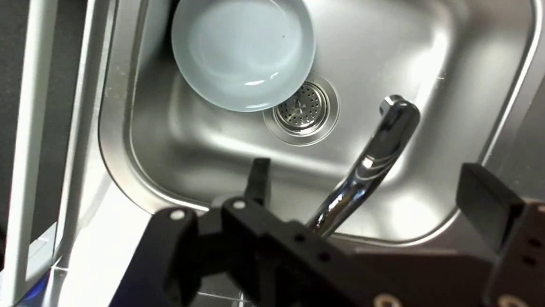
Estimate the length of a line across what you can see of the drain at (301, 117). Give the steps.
True size ~ 11.6 cm
Edges: (278, 137), (335, 90)
Apparent size = sqrt((335 - 278)**2 + (137 - 90)**2) = 74 px
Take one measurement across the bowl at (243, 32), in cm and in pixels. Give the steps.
True size ~ 18.2 cm
Edges: (171, 39), (314, 39)
Apparent size = 314 - 171 = 143 px
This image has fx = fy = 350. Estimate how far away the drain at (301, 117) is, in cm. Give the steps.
Distance = focal length * true size / apparent size = 350 * 11.6 / 74 = 54.9 cm
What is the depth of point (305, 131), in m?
0.562
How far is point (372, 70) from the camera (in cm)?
54.0
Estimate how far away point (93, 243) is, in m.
0.408
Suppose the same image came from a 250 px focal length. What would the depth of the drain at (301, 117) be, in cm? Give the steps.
Distance = focal length * true size / apparent size = 250 * 11.6 / 74 = 39.2 cm
